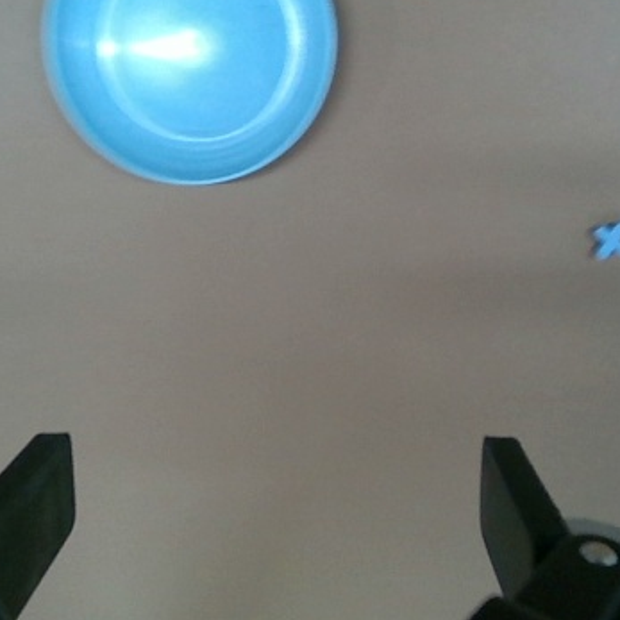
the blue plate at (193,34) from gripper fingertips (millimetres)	388
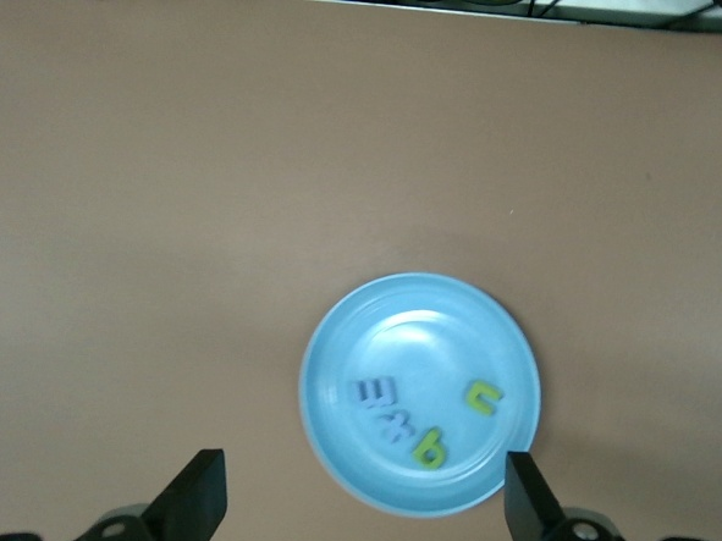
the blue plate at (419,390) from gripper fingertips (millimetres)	247
